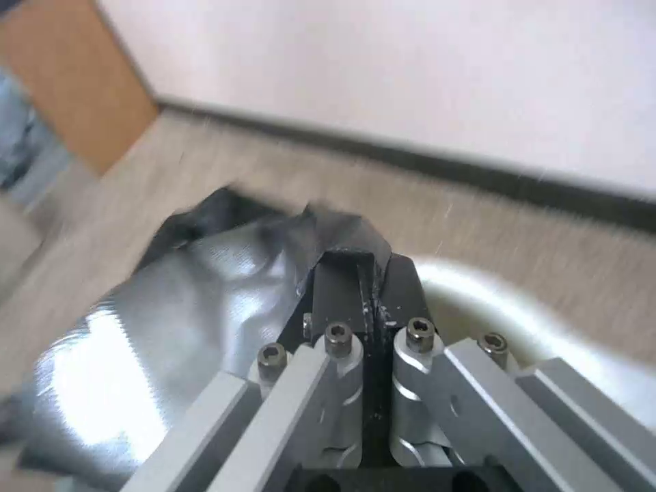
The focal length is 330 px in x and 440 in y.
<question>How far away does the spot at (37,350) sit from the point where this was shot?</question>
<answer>About 86.8 cm.</answer>
